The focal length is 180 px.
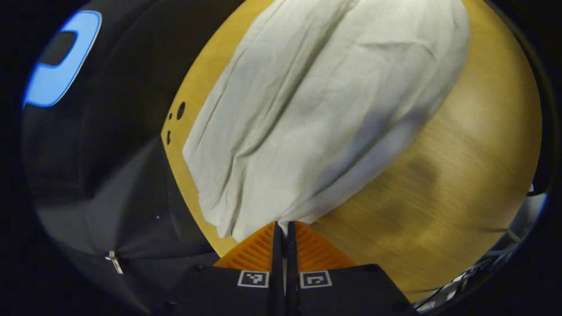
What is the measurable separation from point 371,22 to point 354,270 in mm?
245

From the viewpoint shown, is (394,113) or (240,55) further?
(240,55)

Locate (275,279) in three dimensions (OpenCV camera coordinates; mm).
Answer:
(-3, 70, 71)

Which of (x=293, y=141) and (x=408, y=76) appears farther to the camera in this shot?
(x=293, y=141)

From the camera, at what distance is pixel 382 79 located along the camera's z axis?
11.8 cm

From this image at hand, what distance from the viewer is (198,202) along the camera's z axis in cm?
28.0

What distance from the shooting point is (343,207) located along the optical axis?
0.139 m

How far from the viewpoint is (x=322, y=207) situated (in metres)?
0.145

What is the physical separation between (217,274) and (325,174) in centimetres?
11.6

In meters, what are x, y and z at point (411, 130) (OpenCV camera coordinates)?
(0.099, -0.022, 0.108)

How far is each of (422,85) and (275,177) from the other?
0.169 meters

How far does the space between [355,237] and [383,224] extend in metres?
0.026

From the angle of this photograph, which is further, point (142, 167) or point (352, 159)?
point (142, 167)

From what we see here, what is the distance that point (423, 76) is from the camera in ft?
0.312

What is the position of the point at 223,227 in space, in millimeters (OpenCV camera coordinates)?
(-76, 106, 212)

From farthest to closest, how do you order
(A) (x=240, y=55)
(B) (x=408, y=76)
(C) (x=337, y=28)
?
(A) (x=240, y=55), (C) (x=337, y=28), (B) (x=408, y=76)

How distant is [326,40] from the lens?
0.152 meters

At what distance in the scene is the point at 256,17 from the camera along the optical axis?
286 mm

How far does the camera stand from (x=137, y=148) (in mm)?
484

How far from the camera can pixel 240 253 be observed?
96mm

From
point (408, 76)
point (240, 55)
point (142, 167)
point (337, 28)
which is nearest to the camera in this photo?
point (408, 76)

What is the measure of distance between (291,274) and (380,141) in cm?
11.8

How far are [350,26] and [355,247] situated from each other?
0.255 meters
